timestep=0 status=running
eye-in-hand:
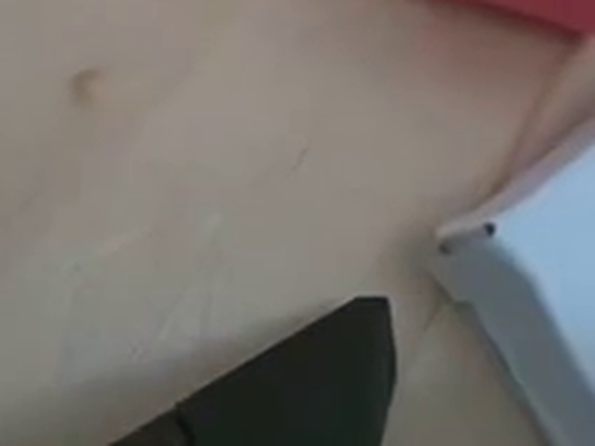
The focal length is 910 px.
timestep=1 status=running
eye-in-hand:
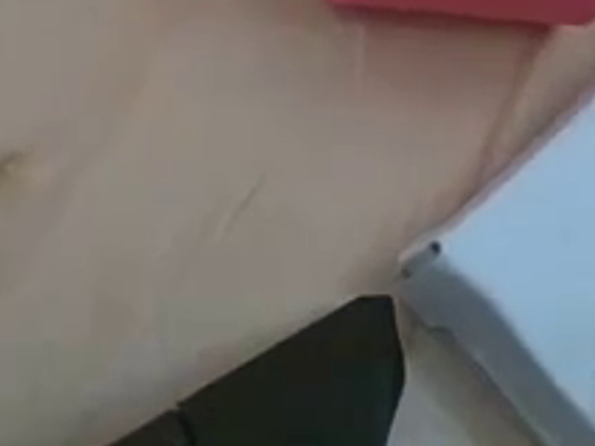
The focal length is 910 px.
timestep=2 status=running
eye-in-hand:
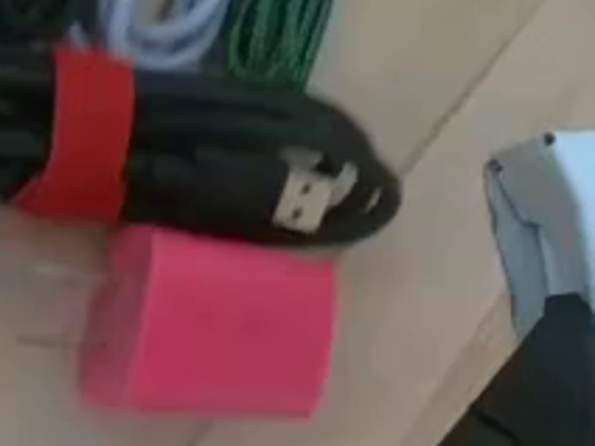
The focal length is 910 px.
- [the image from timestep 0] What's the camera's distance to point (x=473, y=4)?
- 4.6 inches.
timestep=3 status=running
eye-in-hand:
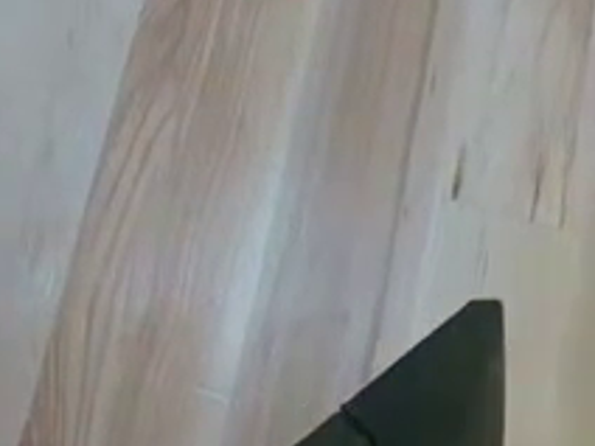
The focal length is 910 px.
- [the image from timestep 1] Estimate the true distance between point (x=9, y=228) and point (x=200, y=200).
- 0.7 inches.
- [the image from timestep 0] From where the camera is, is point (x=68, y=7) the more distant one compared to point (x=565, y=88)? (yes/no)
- No.
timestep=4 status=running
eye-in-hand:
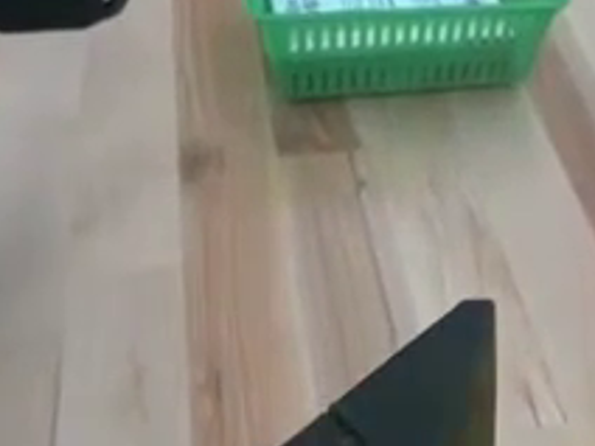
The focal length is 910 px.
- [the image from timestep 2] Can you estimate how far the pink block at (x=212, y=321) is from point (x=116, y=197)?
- 1.2 inches.
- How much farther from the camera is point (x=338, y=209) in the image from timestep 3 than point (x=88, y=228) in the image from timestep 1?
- 6.0 inches.
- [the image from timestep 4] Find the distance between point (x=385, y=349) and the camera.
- 14.0 inches.
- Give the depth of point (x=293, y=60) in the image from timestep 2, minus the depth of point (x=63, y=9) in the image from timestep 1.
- 4.0 inches.
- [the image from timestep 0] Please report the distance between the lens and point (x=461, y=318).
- 4.3 inches.
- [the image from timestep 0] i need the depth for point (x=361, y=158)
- 4.3 inches.
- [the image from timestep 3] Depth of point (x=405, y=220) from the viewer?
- 10.1 inches.
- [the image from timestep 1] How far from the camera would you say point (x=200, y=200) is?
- 4.0 inches.
